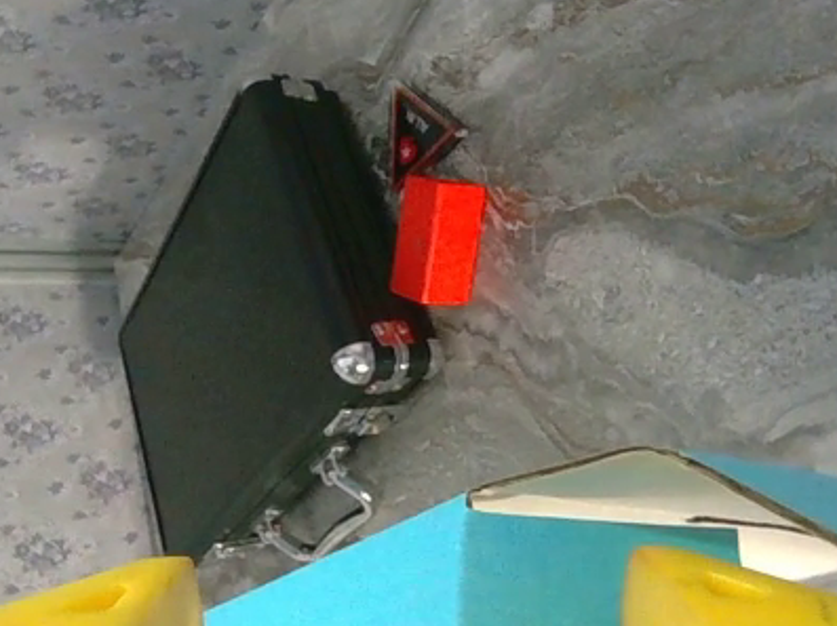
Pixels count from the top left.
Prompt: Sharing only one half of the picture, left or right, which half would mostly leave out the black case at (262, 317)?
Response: right

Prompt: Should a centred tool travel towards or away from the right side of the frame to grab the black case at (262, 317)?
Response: away from

